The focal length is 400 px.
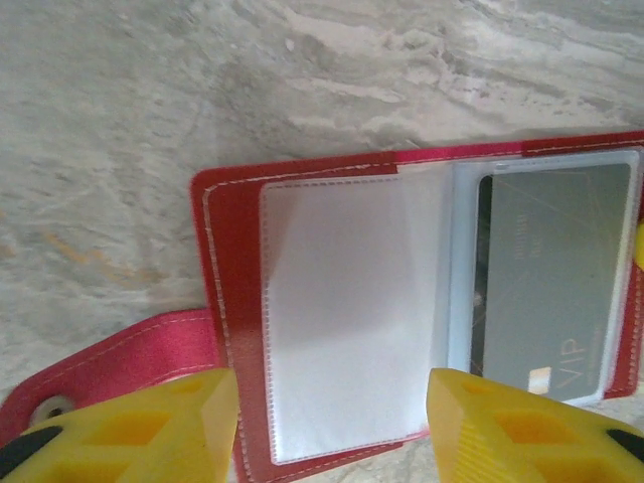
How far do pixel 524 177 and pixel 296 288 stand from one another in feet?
0.25

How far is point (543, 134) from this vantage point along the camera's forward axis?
0.13 metres

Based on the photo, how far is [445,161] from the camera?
0.12 m

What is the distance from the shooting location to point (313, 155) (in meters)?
0.11

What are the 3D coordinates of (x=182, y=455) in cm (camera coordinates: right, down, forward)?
(-2.3, 3.4, 6.2)

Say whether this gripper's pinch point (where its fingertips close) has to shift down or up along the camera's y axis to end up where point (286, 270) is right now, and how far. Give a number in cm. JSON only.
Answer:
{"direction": "up", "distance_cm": 2.7}

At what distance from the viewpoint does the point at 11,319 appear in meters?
0.11

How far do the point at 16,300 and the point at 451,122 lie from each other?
0.14 m

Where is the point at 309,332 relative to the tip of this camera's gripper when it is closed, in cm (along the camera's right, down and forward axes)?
(-0.7, -0.8, 2.7)

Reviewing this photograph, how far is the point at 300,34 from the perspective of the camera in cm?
10.5

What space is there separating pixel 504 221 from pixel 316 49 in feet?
0.24

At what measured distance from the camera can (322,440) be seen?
0.427 feet

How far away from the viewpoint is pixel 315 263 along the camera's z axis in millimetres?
115

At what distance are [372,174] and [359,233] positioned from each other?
0.02m

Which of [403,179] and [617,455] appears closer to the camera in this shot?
[617,455]

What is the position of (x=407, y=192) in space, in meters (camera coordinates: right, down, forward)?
(0.024, -0.015, 0.118)

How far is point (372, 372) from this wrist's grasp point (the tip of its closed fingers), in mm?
39

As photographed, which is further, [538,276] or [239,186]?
[538,276]

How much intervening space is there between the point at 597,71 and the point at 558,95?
1.5 centimetres

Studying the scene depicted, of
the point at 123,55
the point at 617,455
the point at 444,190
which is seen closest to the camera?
the point at 617,455

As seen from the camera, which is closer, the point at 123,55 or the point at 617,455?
the point at 617,455

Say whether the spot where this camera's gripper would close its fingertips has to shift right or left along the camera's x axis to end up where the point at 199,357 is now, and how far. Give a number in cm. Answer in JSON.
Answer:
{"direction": "left", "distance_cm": 3.9}

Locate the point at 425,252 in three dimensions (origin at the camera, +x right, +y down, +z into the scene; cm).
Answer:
(3.1, 0.3, 12.3)

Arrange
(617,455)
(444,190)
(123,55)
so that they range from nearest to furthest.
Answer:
(617,455) < (123,55) < (444,190)

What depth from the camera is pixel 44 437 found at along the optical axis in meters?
0.06

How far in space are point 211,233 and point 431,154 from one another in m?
0.07

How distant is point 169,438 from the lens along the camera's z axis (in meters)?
0.06
